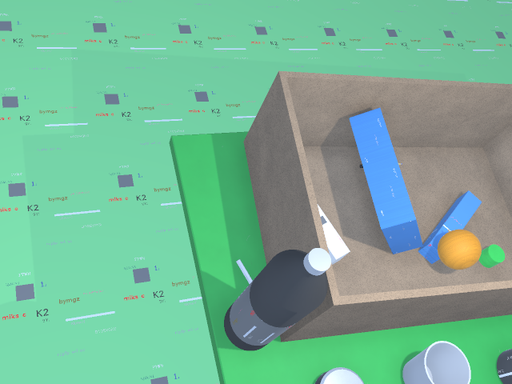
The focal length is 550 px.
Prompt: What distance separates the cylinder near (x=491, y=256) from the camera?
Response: Depth: 43.4 inches.

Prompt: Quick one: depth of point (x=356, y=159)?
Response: 45.6 inches or so.

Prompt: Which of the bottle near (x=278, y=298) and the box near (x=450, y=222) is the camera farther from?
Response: That's the box.

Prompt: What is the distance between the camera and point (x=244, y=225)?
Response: Roughly 39.9 inches.

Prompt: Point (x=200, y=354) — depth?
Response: I'd estimate 66.4 inches.

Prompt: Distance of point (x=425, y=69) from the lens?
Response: It's about 102.7 inches away.

